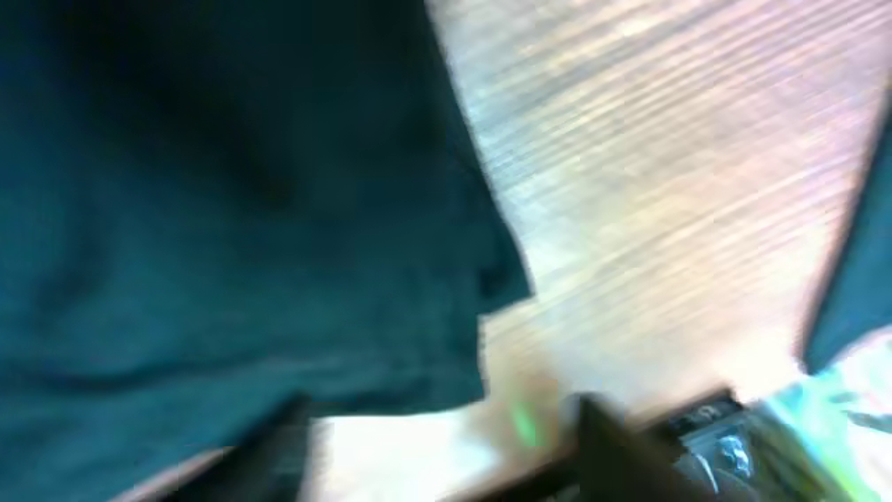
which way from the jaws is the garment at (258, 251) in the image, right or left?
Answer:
Left.
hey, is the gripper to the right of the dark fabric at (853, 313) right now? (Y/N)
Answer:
N.
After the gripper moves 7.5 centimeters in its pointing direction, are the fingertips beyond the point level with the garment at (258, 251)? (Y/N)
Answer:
Y.
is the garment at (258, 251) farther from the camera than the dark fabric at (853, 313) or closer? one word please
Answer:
Closer.
